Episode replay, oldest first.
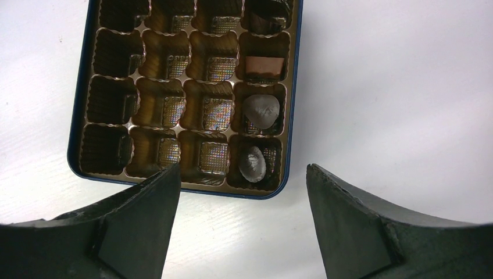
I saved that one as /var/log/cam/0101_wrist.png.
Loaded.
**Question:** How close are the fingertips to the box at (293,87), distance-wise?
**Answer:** ~3.1in

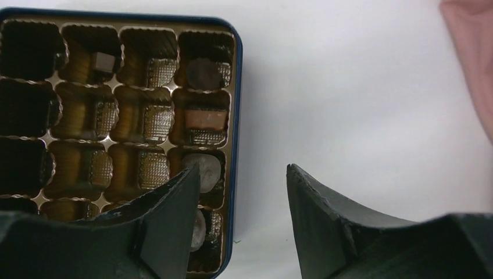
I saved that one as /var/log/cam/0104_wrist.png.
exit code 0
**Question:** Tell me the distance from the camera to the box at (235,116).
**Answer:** ~6.8in

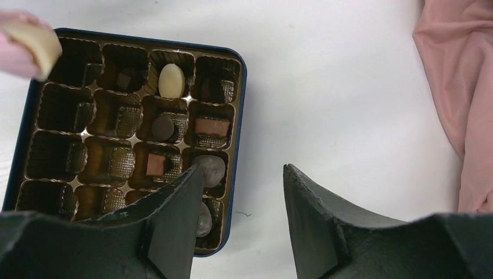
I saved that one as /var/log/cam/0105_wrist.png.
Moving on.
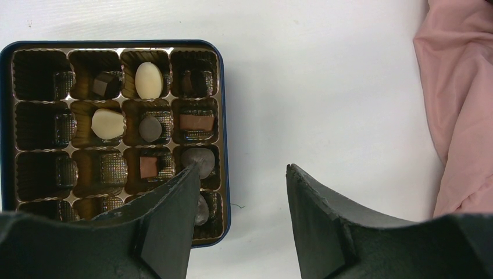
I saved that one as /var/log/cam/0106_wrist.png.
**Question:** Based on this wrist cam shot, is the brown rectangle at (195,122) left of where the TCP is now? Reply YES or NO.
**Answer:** YES

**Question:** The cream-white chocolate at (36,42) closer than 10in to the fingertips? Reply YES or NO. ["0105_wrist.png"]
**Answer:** YES

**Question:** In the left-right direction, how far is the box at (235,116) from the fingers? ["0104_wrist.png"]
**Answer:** Left 0.2in

